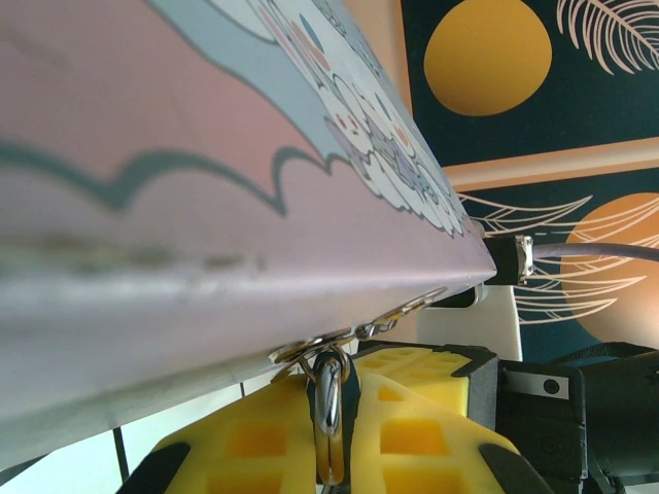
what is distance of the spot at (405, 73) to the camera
Its depth is about 25.1 in.
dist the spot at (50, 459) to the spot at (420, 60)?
Best guess: 26.0 in.
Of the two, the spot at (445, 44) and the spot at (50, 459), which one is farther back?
The spot at (445, 44), I'd say.
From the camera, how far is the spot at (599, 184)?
Close to 23.3 in.
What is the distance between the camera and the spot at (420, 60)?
24.9 in or so.
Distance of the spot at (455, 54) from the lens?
It's about 24.3 in away.
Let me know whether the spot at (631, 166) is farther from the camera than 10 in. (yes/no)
Yes.
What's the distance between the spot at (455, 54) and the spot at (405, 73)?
They're about 3.1 in apart.
